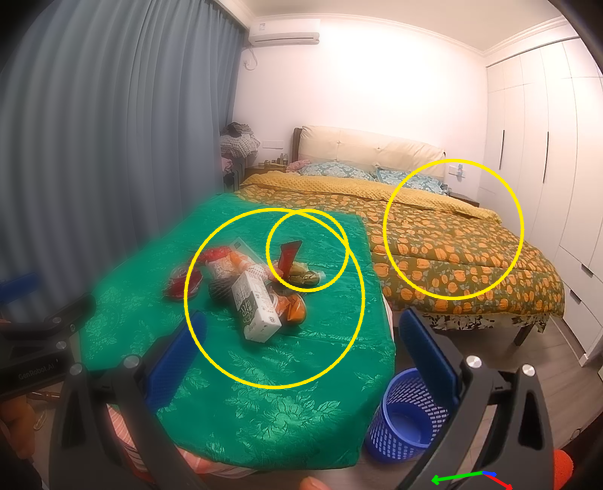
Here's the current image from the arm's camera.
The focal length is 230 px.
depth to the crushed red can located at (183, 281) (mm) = 405
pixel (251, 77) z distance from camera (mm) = 2267
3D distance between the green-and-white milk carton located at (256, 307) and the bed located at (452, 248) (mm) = 751
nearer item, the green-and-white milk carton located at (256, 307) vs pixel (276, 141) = green-and-white milk carton located at (256, 307)
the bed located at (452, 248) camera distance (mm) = 734
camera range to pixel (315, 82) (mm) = 2189
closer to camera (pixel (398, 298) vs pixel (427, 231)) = pixel (398, 298)
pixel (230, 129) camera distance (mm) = 2325
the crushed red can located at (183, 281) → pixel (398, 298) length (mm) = 597
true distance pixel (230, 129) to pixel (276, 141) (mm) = 581
